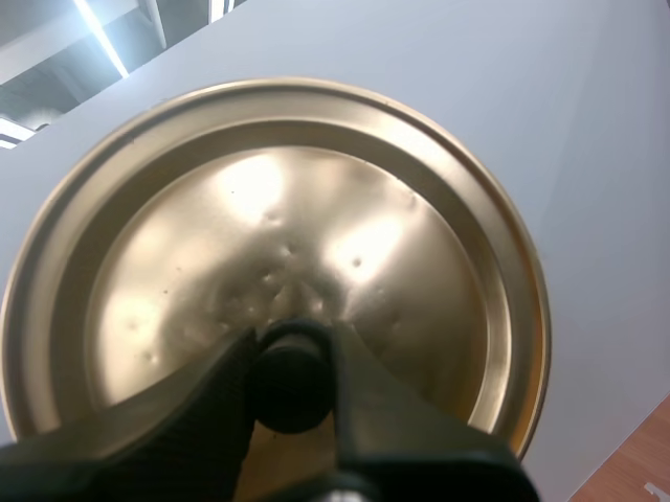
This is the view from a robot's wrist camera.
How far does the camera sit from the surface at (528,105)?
approx. 50.1 centimeters

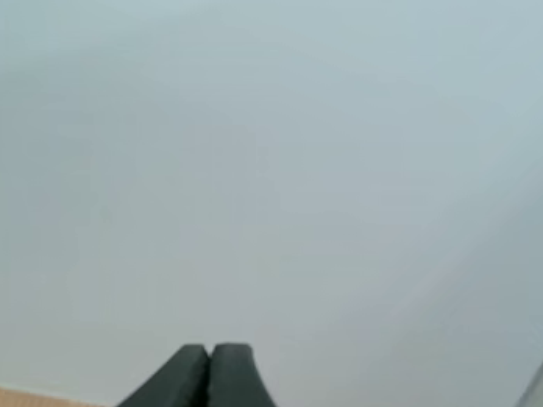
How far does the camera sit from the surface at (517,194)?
approx. 47.8 centimeters

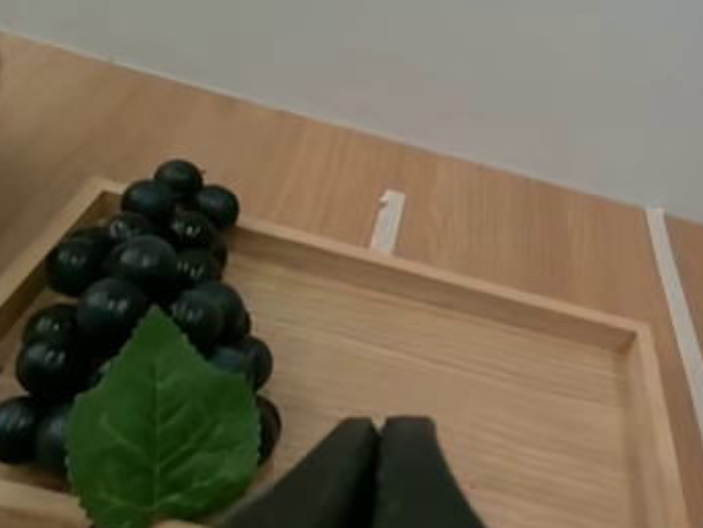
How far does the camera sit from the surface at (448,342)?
approx. 34.3 centimeters

